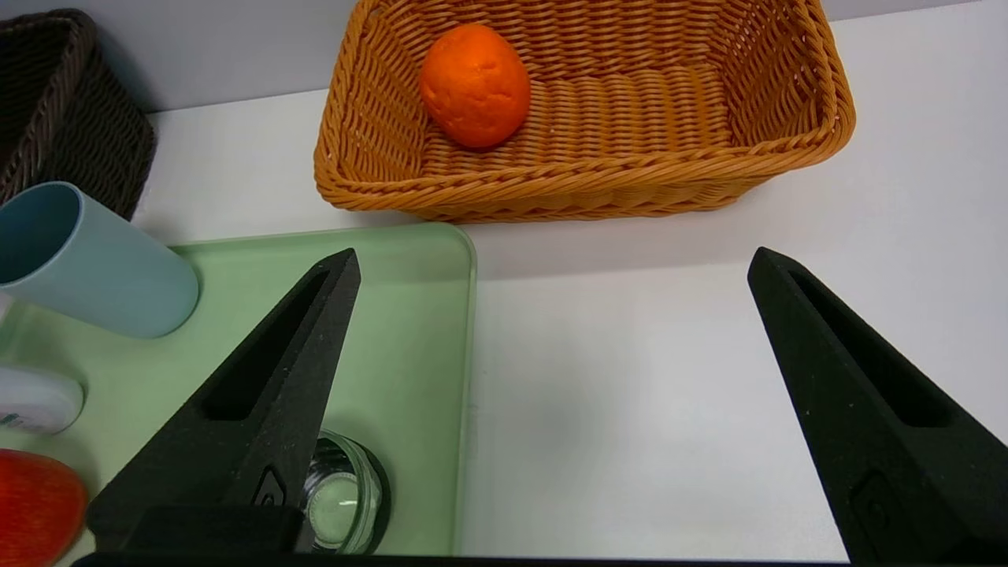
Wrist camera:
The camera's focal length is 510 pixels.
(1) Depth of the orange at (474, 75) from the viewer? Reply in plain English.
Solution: The orange at (474, 75) appears at a camera distance of 31.9 centimetres.
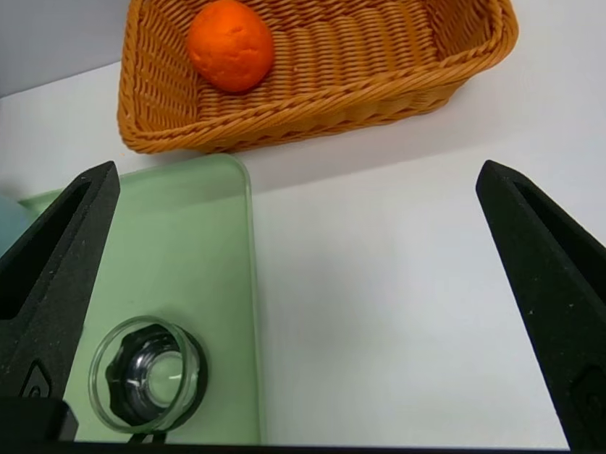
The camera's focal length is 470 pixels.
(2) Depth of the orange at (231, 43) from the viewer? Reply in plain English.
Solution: The orange at (231, 43) appears at a camera distance of 38.5 centimetres.
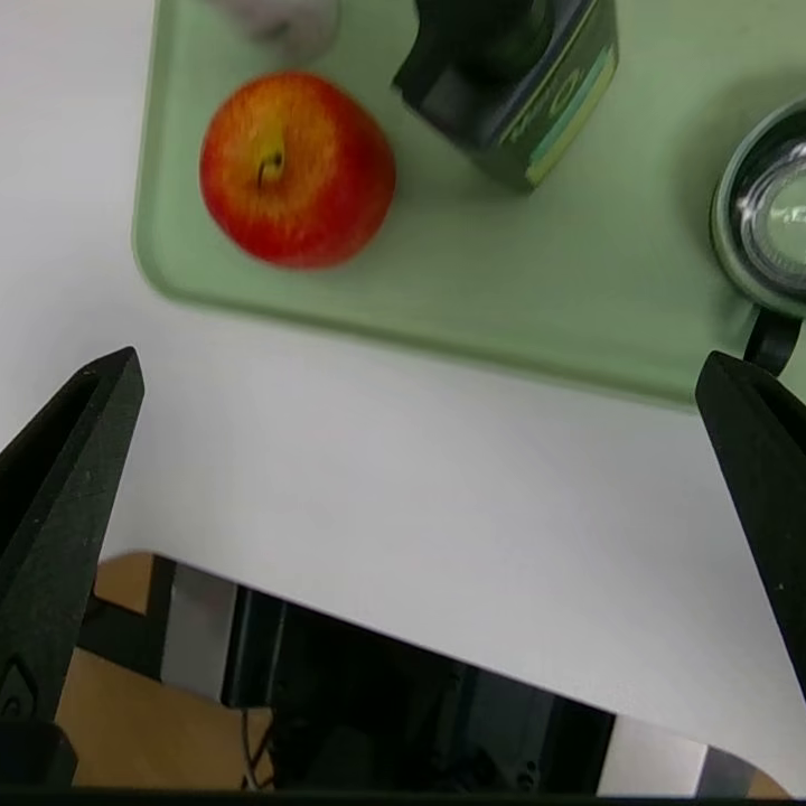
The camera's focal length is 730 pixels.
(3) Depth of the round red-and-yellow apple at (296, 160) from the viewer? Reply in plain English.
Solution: The round red-and-yellow apple at (296, 160) appears at a camera distance of 28.2 centimetres.
